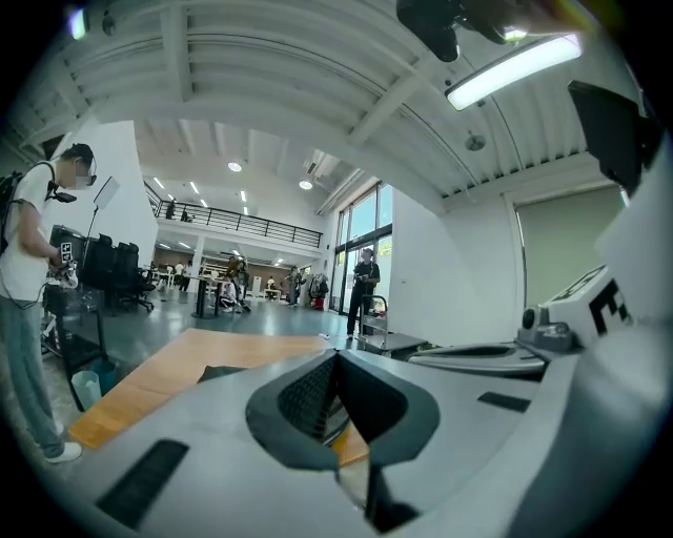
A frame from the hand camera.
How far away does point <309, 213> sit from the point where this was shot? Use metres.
6.89
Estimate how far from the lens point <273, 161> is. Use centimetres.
530
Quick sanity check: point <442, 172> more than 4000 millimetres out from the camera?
no
